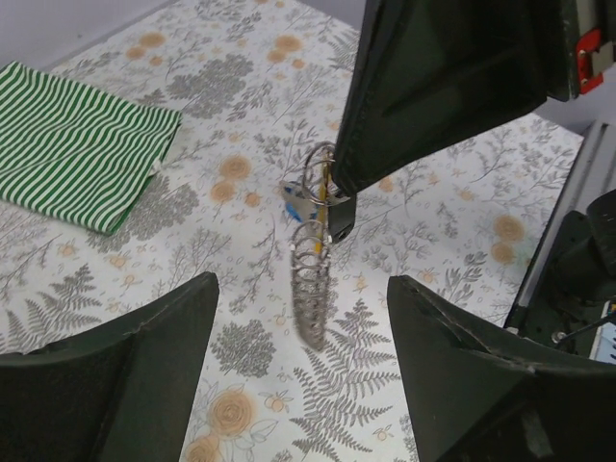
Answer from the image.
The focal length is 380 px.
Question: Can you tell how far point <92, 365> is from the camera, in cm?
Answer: Around 6.4 centimetres

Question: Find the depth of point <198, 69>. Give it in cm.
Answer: Around 57.3 centimetres

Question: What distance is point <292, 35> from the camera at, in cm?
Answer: Around 63.8 centimetres

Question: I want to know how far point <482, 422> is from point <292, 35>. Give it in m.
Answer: Around 0.685 metres

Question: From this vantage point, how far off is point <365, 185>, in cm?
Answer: Around 15.3 centimetres

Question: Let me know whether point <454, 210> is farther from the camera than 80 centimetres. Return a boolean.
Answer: False

